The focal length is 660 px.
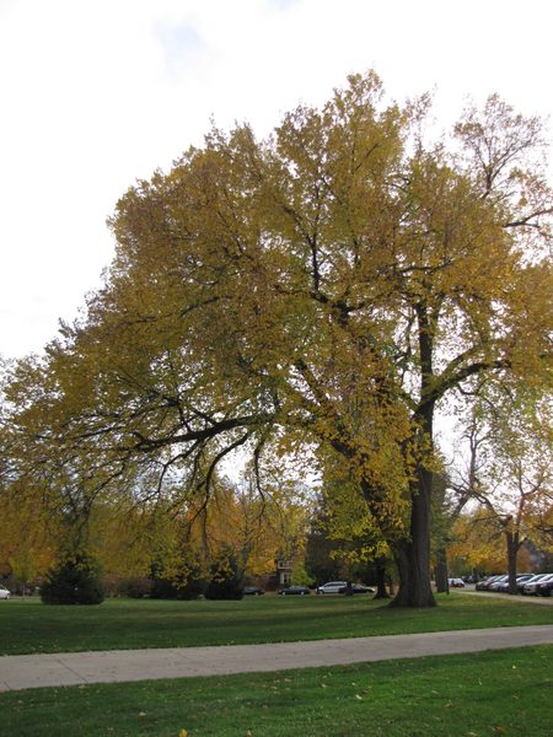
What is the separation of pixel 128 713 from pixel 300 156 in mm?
12613

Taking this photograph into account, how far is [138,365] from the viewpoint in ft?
52.3

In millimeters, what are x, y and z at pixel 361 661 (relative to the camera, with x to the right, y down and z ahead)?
(1375, 4718, 10641)

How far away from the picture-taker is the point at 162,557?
18.6 metres

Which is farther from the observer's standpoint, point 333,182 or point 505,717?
point 333,182

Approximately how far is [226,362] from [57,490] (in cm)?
598

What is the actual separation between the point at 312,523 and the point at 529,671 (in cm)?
1220

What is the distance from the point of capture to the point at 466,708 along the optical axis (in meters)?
7.21

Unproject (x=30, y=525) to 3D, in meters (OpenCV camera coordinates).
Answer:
(-6.23, 3.96, 16.70)

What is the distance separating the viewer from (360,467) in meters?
12.7

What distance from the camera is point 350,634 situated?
14.3 m

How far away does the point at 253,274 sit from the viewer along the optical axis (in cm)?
1439

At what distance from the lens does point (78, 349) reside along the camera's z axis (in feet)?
51.5

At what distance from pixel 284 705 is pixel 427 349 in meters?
13.8

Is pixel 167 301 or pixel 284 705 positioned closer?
pixel 284 705

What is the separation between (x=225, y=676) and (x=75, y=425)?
8.36m

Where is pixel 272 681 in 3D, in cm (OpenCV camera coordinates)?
(-6, 422, 892)

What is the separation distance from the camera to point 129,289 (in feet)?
52.6

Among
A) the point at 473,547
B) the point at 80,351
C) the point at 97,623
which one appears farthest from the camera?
the point at 473,547

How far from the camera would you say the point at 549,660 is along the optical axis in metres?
10.3

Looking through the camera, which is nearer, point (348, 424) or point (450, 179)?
point (348, 424)

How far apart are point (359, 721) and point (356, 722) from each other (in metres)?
0.06

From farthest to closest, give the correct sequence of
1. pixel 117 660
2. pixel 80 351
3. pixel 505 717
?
pixel 80 351 → pixel 117 660 → pixel 505 717
